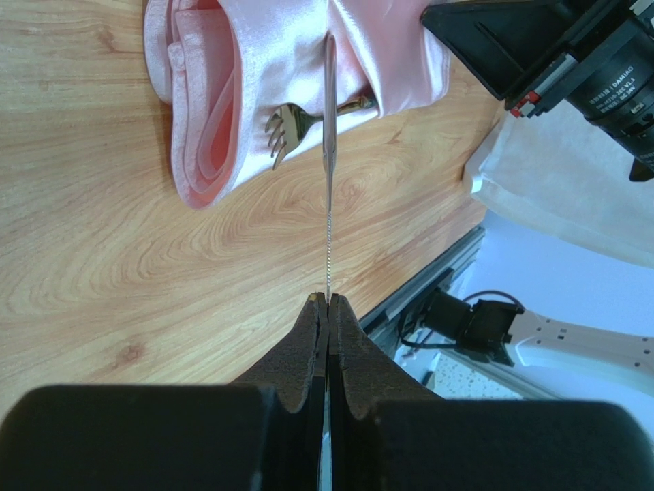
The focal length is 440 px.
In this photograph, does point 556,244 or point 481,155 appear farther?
point 556,244

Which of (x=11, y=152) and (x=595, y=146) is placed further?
(x=595, y=146)

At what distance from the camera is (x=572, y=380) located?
873mm

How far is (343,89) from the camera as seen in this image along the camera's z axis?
0.26 metres

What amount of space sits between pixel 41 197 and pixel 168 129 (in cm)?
5.6

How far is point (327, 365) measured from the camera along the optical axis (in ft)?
0.29

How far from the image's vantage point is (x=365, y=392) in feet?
0.24

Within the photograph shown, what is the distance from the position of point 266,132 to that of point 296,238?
10.2 cm

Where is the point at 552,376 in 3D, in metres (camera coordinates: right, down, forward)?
(0.461, 0.267, 0.894)

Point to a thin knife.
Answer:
[328,205]

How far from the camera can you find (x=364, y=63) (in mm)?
254

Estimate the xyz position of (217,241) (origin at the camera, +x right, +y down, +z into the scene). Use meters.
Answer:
(-0.059, -0.002, 0.239)

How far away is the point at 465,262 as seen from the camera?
0.86 m

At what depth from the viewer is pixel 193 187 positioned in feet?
0.63

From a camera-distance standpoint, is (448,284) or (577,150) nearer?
(577,150)

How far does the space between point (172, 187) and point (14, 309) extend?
0.08 meters

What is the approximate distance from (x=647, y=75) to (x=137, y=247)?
309 millimetres

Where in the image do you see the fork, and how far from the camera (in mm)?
(289,125), 230 mm

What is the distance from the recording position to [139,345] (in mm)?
220
